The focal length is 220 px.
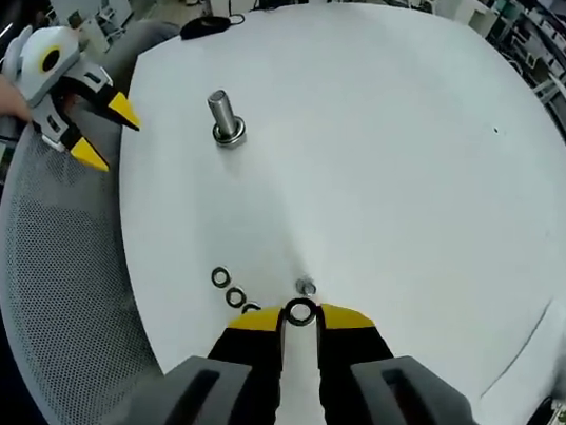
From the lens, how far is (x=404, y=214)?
0.206 m

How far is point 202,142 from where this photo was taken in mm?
243

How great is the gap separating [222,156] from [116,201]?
166 mm

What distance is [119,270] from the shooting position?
21.6cm

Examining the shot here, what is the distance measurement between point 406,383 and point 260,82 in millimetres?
329

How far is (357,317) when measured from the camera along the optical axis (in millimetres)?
87

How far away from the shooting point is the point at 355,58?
284 mm

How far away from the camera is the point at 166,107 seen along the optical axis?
269 mm

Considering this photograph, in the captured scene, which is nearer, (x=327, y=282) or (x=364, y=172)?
(x=327, y=282)

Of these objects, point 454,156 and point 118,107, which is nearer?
point 118,107

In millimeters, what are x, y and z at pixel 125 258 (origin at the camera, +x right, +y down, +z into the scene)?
(-181, 54, 206)

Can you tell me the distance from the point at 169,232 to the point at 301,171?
0.503ft

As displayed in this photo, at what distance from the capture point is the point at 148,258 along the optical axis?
0.205 m

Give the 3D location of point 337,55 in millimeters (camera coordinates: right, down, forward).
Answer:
(86, -254, 287)

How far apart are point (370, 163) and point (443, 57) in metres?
0.389

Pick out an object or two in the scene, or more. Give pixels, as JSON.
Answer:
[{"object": "washer", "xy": [300, 313]}]

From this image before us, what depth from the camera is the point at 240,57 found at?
294 mm
